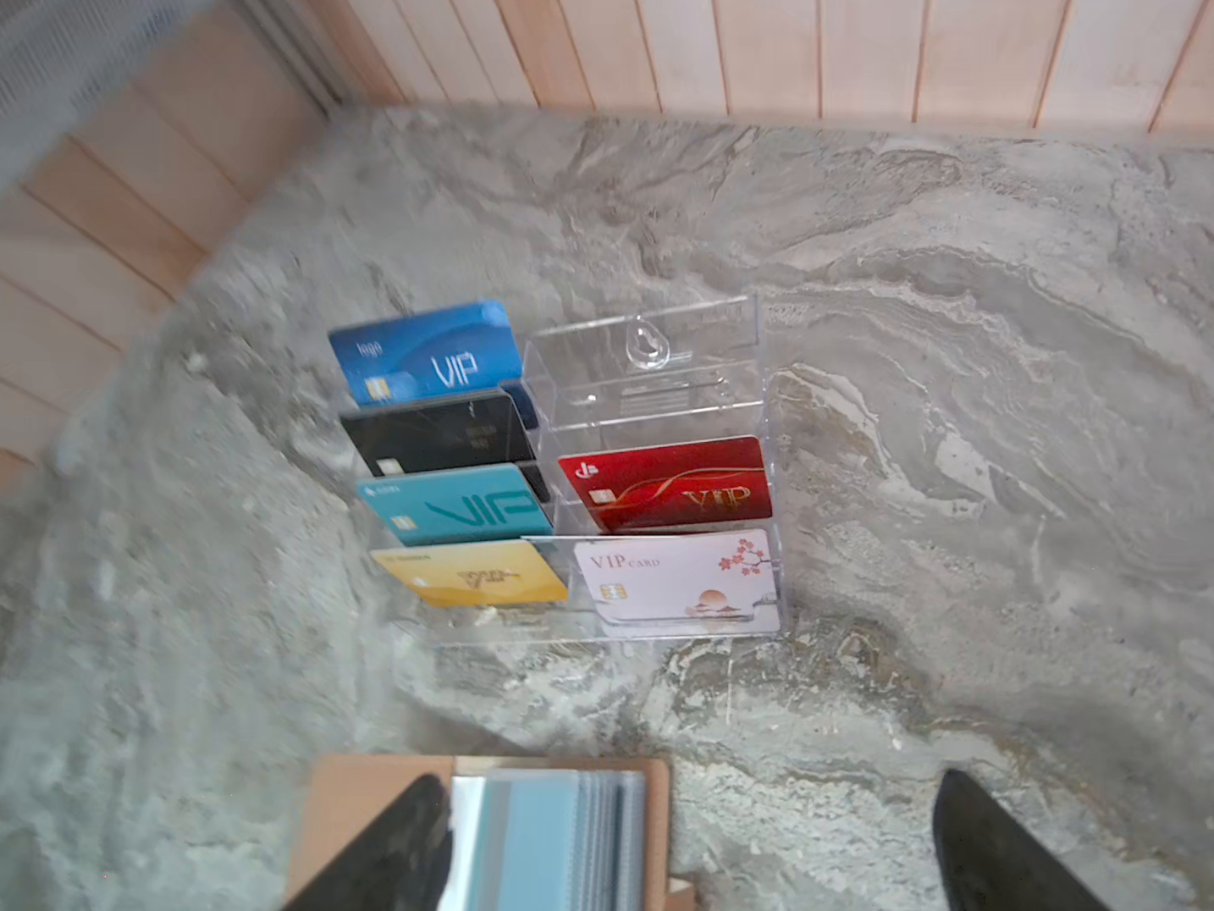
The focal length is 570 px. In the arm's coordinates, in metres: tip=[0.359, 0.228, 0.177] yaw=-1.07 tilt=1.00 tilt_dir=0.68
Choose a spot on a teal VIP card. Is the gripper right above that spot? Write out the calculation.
Teal VIP card: at (459, 505)
Going straight down, the gripper lands at: (790, 811)
Gap right in the picture ≈ -0.136 m
Gap up in the picture ≈ 0.119 m
Picture right, in the arm's axes = (cos(yaw), sin(yaw)) = (cos(-1.07), sin(-1.07)) = (0.480, -0.877)
Picture up, in the arm's axes = (-sin(yaw), cos(yaw)) = (0.877, 0.480)
Move = gap right × picture right + gap up × picture up = -0.136 × (0.480, -0.877) + 0.119 × (0.877, 0.480) = (0.039, 0.176) m
New position = tip + move = (0.359, 0.228) + (0.039, 0.176) = (0.398, 0.404) m
Distance to move = √(0.039² + 0.176²) = 0.180 m
Lined up (within 0.02 m)? 0.180 ≥ 0.02, so no
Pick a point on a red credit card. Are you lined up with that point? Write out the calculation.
Red credit card: at (673, 484)
Going straight down, the gripper lands at: (790, 811)
Gap right in the picture ≈ -0.032 m
Gap up in the picture ≈ 0.114 m
Picture right, in the arm's axes = (cos(yaw), sin(yaw)) = (cos(-1.07), sin(-1.07)) = (0.480, -0.877)
Picture up, in the arm's axes = (-sin(yaw), cos(yaw)) = (0.877, 0.480)
Move = gap right × picture right + gap up × picture up = -0.032 × (0.480, -0.877) + 0.114 × (0.877, 0.480) = (0.085, 0.083) m
New position = tip + move = (0.359, 0.228) + (0.085, 0.083) = (0.444, 0.311) m
Distance to move = √(0.085² + 0.083²) = 0.119 m
Lined up (within 0.02 m)? 0.119 ≥ 0.02, so no
